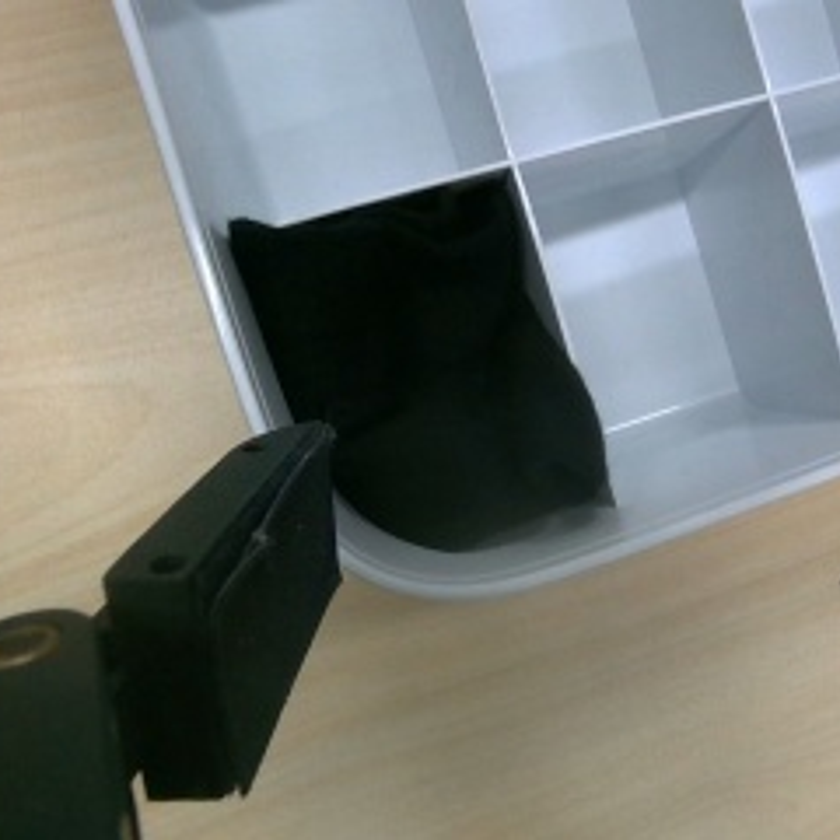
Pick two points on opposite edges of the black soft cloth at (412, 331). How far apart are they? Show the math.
Real size ~ 7.1 cm
Endpoints: (366, 208), (491, 539)
Apparent size = sqrt((491 - 366)**2 + (539 - 208)**2) = 354 px
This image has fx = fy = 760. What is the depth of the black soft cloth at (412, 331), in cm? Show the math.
Distance = focal length * real size / apparent size = 760 * 7.1 / 354 = 15.2 cm
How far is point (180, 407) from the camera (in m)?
0.198
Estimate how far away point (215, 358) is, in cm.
20.0
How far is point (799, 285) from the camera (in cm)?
18.0
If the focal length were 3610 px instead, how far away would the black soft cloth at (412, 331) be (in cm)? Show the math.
Distance = focal length * real size / apparent size = 3610 * 7.1 / 354 = 72.4 cm
